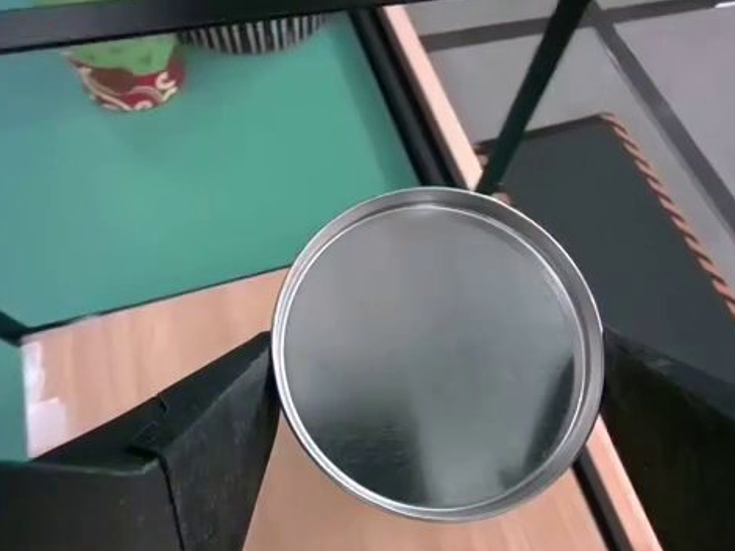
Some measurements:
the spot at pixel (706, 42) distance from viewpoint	172.8 centimeters
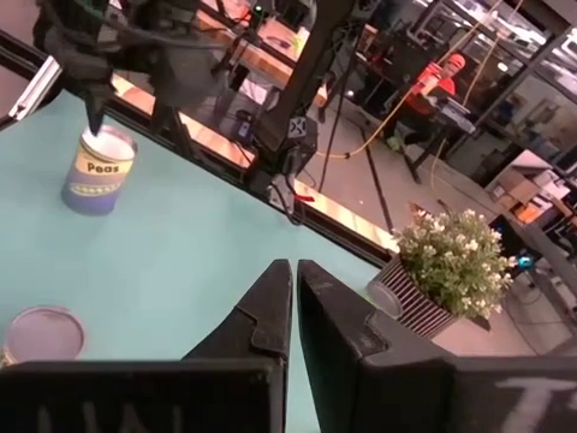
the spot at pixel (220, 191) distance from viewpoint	70.1 centimeters
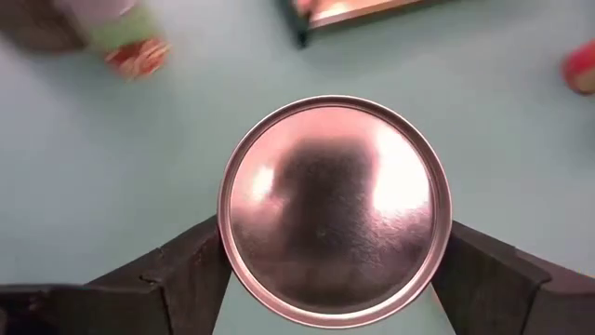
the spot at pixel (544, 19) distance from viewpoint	43.4 centimeters
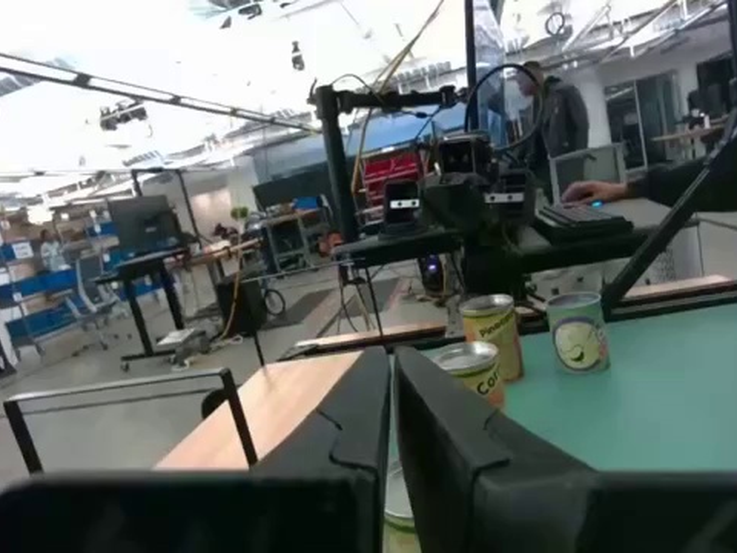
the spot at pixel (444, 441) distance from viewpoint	6.8 centimeters
